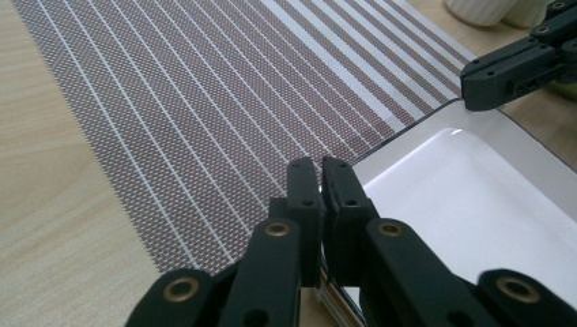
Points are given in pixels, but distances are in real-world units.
[request] Quick check: how far is point (x=144, y=29) from point (x=135, y=258)? Roughly is fine.
[reply] approximately 146 millimeters
[request] If I drew a straight line from point (x=23, y=271) to point (x=520, y=112), how long would it be? Roughly is fine.
[reply] approximately 321 millimeters
[request] How far off is point (x=23, y=271) from whoever took this picture? Roughly is fine.
[reply] approximately 106 millimeters
[request] Depth to point (x=475, y=27), please. Roughly is fine.
[reply] approximately 302 millimeters
[request] Let me know the depth of point (x=144, y=29). Roughly is fine.
[reply] approximately 187 millimeters
[request] Let me know the depth of point (x=520, y=112). Roughly is fine.
[reply] approximately 236 millimeters
